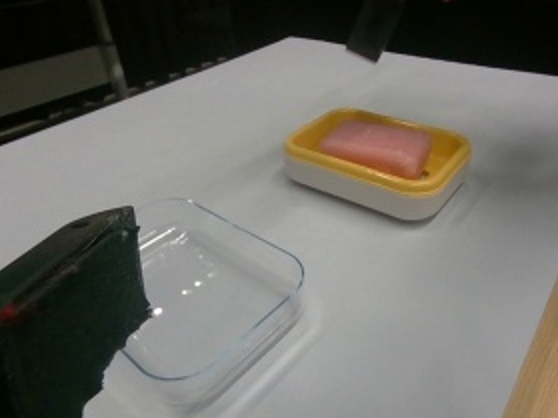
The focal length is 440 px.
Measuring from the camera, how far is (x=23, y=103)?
1702mm

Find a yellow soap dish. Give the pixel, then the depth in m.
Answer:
(301, 141), 0.354 m

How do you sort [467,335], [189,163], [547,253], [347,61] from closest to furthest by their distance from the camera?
1. [467,335]
2. [547,253]
3. [189,163]
4. [347,61]

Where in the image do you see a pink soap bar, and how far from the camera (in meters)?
[377, 149], 0.312 meters

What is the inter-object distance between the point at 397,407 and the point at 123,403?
0.421 feet

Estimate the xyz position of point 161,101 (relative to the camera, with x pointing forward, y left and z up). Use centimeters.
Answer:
(54.6, 14.4, 13.2)

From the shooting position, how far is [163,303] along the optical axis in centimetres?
26.1

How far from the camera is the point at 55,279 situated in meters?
0.064

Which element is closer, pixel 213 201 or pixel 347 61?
pixel 213 201

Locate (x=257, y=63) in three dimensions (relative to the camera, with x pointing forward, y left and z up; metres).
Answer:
(0.650, 0.032, 0.217)

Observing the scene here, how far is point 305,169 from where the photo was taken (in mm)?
331

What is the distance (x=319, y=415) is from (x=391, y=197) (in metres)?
0.152

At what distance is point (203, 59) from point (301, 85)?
2173 mm

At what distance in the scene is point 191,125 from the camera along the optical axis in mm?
478

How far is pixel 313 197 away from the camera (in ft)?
1.117

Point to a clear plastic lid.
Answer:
(191, 301)

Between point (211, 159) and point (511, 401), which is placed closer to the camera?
point (511, 401)

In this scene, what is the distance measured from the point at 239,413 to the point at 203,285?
0.293 feet

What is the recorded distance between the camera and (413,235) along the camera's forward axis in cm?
29.2

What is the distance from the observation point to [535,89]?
49.4cm
